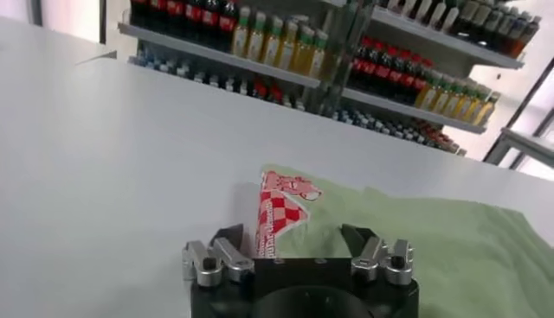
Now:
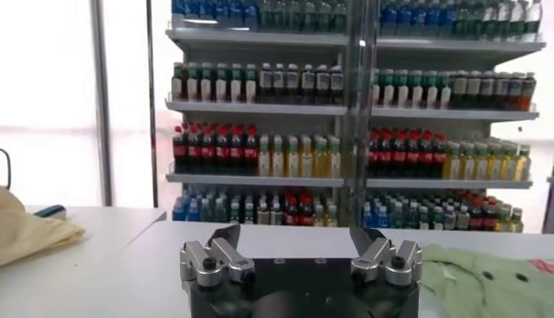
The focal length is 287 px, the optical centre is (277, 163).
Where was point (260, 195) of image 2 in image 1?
[228, 78]
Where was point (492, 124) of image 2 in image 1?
[475, 66]
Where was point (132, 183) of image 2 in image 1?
[73, 29]
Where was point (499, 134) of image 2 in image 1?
[477, 77]
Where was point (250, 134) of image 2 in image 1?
[230, 1]
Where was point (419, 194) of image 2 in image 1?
[385, 117]
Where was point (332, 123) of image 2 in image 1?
[323, 16]
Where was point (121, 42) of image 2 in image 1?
out of view
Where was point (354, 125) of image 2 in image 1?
[350, 22]
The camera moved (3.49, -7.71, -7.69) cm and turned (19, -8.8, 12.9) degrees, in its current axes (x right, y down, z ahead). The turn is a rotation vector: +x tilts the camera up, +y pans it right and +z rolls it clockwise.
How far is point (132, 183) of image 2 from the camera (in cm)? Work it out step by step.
Match in image 1: (73, 29)
Lens distortion: small
Corrected for the turn = (73, 29) rotated by (-19, 8.8, -12.9) degrees = (133, 175)
Parallax in y = 175 - 183 = -8 px, too small to triangulate
Depth by eye ≈ 214.2 cm
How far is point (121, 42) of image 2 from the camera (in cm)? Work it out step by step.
Match in image 1: out of view, so can't triangulate
Depth by eye ≈ 197.0 cm
